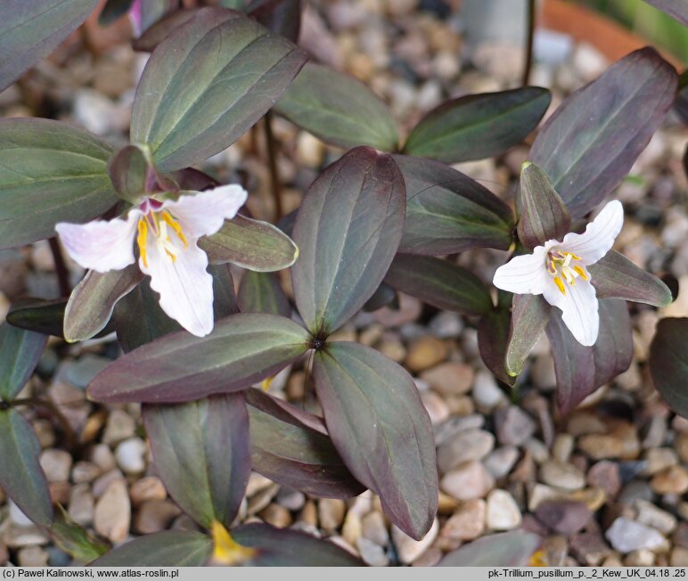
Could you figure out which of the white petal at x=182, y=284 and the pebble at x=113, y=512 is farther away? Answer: The pebble
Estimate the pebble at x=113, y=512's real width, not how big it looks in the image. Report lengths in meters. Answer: 0.009 m
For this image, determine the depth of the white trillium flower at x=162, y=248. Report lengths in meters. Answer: 0.249 m
